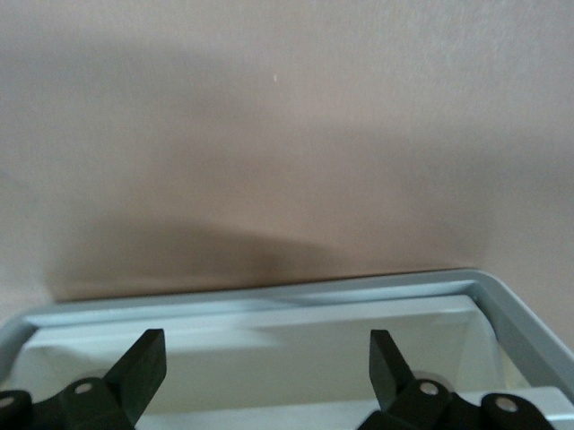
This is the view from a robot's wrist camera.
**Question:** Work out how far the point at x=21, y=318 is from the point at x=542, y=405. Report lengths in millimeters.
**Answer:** The point at x=21, y=318 and the point at x=542, y=405 are 259 mm apart.

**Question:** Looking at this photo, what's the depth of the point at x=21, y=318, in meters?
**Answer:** The camera sees the point at x=21, y=318 at a depth of 0.200 m.

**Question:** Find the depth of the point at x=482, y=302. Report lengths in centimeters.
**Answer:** The distance between the lens and the point at x=482, y=302 is 18.5 cm.

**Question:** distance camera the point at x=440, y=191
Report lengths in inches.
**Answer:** Measured from the camera, the point at x=440, y=191 is 7.1 in away.

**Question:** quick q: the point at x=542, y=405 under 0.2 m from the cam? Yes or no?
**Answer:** yes

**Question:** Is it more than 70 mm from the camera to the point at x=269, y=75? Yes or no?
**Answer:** yes

